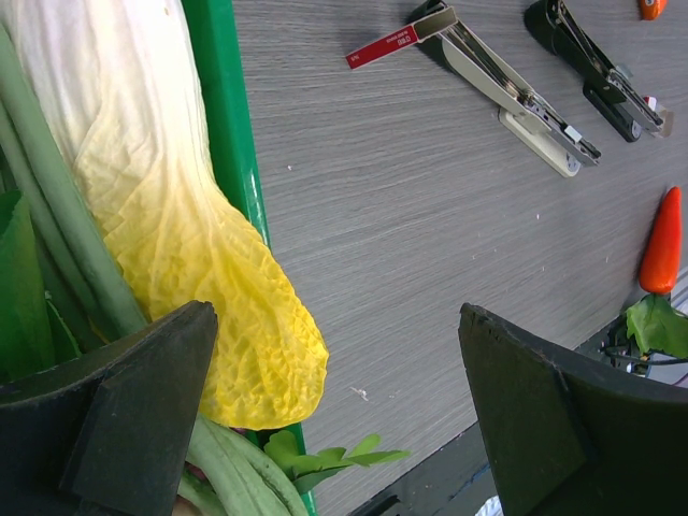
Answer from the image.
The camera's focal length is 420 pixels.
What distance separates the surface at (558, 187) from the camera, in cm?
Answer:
48.0 cm.
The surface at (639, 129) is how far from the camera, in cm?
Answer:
56.8 cm.
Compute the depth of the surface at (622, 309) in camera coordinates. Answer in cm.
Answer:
61.7 cm.
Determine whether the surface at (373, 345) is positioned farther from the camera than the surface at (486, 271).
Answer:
No.
